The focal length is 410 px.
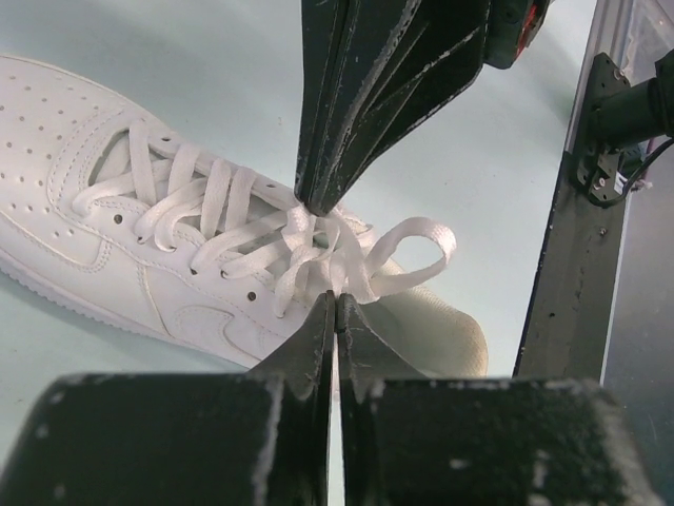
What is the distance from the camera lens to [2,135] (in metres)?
0.166

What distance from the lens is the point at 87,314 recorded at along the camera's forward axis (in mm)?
207

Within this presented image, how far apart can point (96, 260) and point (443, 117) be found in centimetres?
30.4

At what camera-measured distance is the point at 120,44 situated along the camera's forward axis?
244mm

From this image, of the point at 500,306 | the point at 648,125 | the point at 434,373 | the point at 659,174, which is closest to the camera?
the point at 434,373

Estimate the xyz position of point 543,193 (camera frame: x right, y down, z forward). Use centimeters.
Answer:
(21.3, -6.5, 42.8)

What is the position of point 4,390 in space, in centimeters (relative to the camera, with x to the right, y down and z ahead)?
(-16.3, 6.5, 19.8)

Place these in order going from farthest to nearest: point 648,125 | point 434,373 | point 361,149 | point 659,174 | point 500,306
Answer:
point 659,174 → point 648,125 → point 500,306 → point 434,373 → point 361,149

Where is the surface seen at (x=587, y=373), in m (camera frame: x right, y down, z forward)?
(0.252, 0.120, 0.417)

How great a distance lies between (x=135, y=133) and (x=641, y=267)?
1.858ft

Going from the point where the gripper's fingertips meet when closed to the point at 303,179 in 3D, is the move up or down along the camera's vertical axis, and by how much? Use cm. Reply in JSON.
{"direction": "up", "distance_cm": 4.4}

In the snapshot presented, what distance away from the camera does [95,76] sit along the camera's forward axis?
235mm

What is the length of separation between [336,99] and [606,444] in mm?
111

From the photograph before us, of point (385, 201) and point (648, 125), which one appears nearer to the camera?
point (385, 201)

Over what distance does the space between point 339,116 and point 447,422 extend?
10.6cm

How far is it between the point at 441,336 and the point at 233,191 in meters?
0.127

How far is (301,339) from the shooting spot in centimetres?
10.2

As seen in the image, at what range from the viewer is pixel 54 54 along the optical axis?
0.226m

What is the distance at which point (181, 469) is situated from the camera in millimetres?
30

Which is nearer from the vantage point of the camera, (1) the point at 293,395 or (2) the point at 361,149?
(1) the point at 293,395

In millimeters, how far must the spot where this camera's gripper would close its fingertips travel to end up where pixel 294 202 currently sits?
50

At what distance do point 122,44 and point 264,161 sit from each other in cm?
10.7

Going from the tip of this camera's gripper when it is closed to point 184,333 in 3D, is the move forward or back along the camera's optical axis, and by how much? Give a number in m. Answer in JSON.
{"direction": "forward", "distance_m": 0.043}

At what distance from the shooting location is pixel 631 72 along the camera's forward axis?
1.821 feet

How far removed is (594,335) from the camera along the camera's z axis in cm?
43.2

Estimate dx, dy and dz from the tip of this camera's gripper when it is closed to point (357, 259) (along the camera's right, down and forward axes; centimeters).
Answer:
(0.8, -1.6, 1.0)
